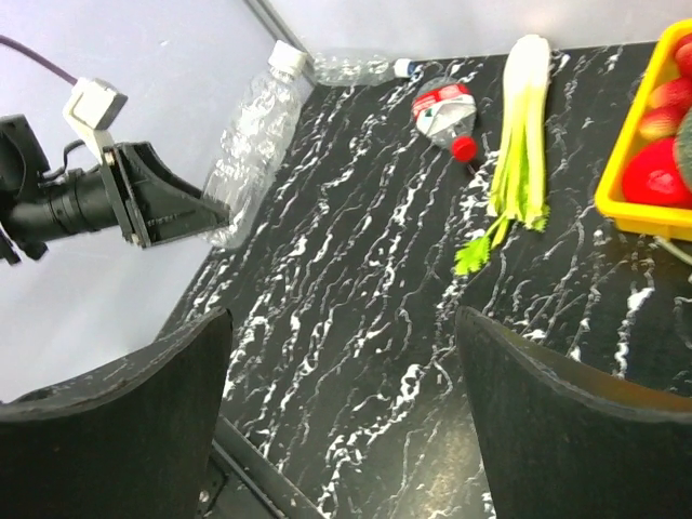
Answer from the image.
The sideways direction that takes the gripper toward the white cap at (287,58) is left.
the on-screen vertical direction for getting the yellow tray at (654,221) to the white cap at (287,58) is up
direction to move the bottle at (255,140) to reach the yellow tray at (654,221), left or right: right
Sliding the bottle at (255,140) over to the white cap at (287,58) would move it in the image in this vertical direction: up.
